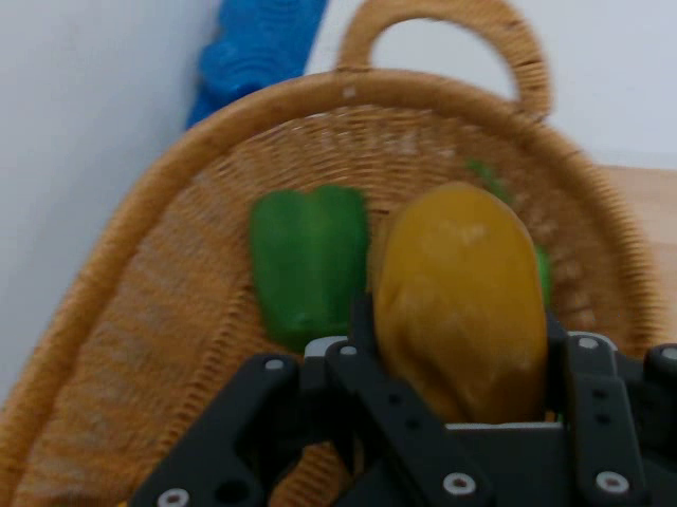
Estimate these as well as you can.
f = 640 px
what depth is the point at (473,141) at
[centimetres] Maybe 32.6 centimetres.
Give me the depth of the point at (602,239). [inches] Roughly 11.0 inches.
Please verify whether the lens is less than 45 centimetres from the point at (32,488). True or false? true
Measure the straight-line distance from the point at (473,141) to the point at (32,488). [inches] Best guess: 10.8 inches.
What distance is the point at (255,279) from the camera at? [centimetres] 30.2 centimetres.
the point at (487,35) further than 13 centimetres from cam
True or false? true
